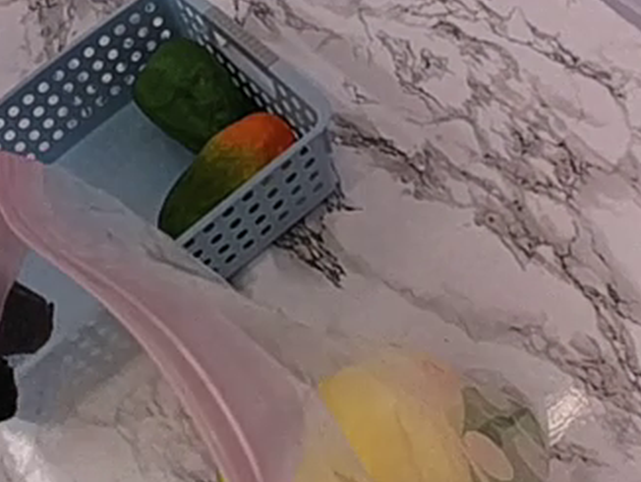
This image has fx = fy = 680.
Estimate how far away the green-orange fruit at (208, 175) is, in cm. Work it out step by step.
Real size ≈ 10.4 cm
Endpoints: (160, 214), (282, 118)
Size in the image = √((282 − 160)² + (214 − 118)²) = 155 px
Depth = focal length × real size ÷ size in the image = 680 × 10.4 ÷ 155 = 45.6 cm
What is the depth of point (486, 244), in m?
0.421
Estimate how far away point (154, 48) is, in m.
0.535
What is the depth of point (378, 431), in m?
0.246
